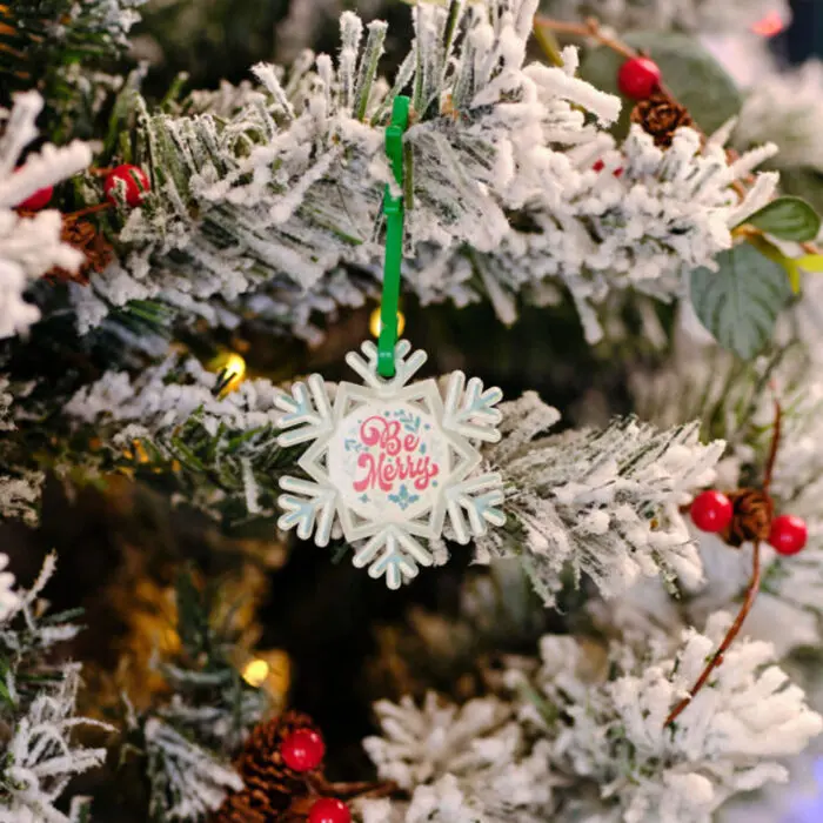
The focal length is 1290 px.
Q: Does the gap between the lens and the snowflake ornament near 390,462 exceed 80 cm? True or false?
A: False
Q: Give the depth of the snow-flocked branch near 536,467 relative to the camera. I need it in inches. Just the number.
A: 16.4
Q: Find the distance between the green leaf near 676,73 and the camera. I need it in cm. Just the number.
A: 50.9
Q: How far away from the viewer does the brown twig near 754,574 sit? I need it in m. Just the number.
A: 0.460
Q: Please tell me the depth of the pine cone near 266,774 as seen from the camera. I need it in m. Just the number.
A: 0.476
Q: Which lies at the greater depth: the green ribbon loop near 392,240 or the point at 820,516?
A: point at 820,516
